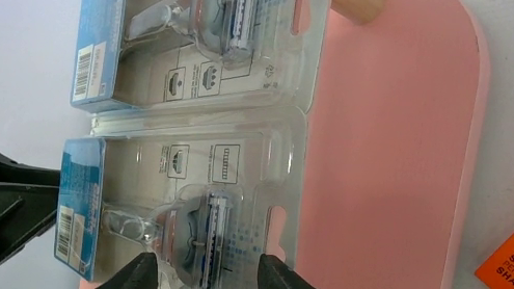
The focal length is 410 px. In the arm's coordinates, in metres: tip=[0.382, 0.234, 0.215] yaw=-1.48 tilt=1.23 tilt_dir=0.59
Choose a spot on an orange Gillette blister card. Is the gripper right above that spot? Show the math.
Orange Gillette blister card: pixel (512, 272)
Going straight down, the gripper lands at: (230, 255)
Offset right in the picture ≈ 0.040 m
Offset up in the picture ≈ -0.011 m
Picture right, in the arm's axes = (cos(yaw), sin(yaw)) = (cos(-1.48), sin(-1.48)) = (0.091, -0.996)
Picture up, in the arm's axes = (-sin(yaw), cos(yaw)) = (0.996, 0.091)
Move = offset right * picture right + offset up * picture up = 0.040 * (0.091, -0.996) + (-0.011) * (0.996, 0.091) = (-0.007, -0.041) m
New position = tip + move = (0.382, 0.234) + (-0.007, -0.041) = (0.375, 0.193) m
Length of the move = sqrt((-0.007)^2 + (-0.041)^2) = 0.042 m
Lined up (within 0.02 m)? 0.042 >= 0.02, so no
